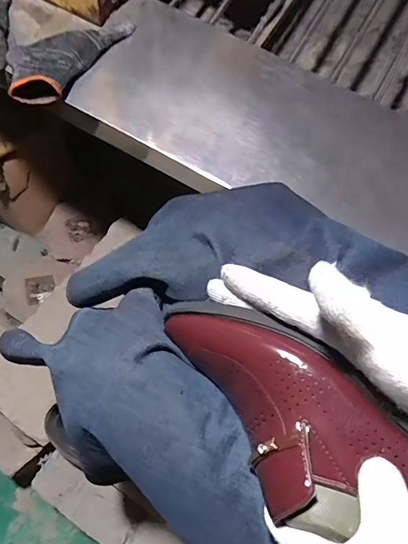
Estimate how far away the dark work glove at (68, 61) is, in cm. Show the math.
Opposite edges: (8, 65), (133, 32)
Real size ≈ 17.5 cm
Size in the image = √((133 − 8)² + (65 − 32)²) = 129 px
Focal length ≈ 430 px
Distance from the camera = focal length × real size ÷ size in the image = 430 × 17.5 ÷ 129 = 58.3 cm
